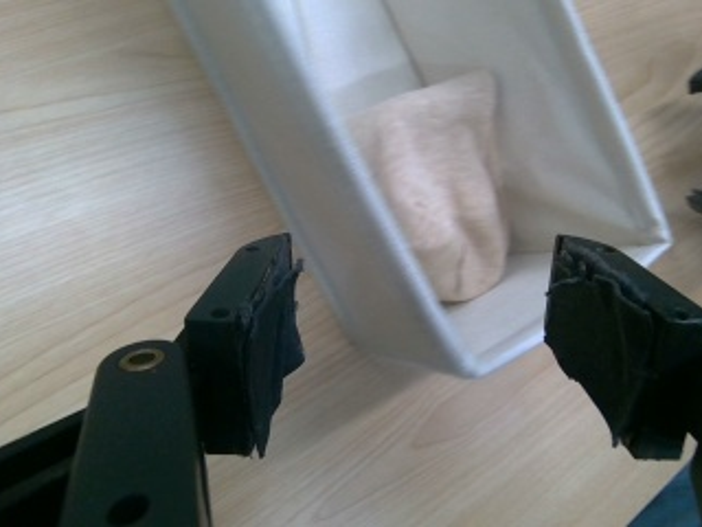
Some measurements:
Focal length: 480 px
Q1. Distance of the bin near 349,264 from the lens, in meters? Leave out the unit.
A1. 0.183

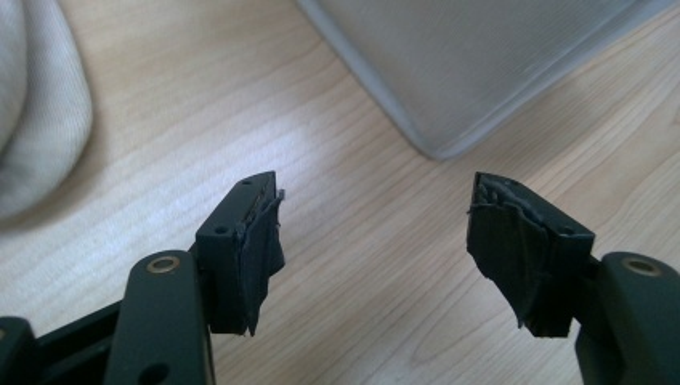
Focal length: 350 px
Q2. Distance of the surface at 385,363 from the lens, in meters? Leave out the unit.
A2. 0.128

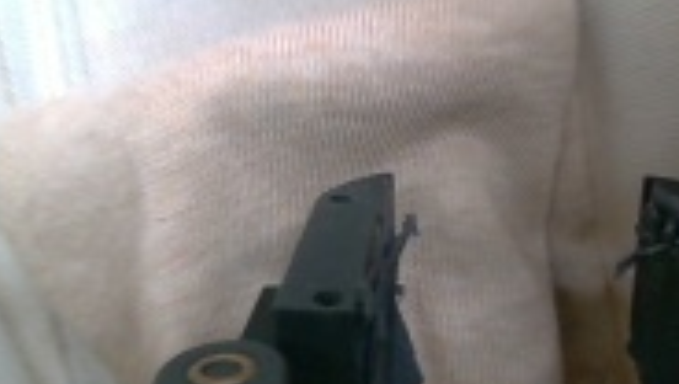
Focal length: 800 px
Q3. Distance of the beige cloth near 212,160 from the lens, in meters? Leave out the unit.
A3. 0.102

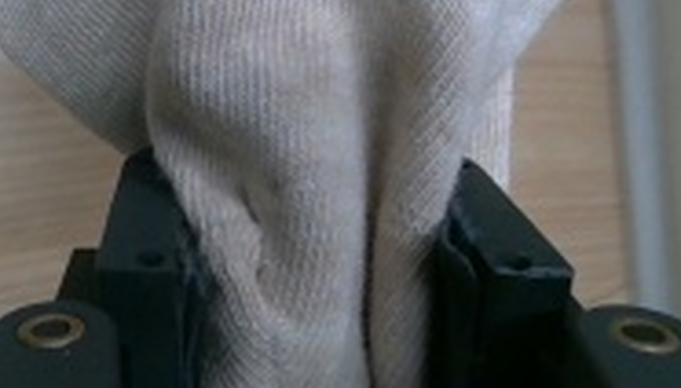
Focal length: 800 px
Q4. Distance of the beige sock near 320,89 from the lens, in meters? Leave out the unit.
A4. 0.088

